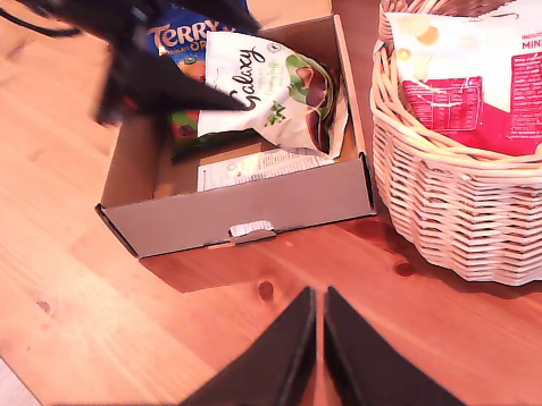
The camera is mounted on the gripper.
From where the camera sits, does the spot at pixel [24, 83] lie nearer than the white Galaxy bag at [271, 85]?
nope
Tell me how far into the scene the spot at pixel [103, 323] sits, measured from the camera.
39.3 cm
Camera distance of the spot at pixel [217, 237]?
40.5 cm
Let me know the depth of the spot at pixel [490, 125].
30.2 cm
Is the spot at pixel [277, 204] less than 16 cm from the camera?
nope
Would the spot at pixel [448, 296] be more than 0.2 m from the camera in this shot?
yep
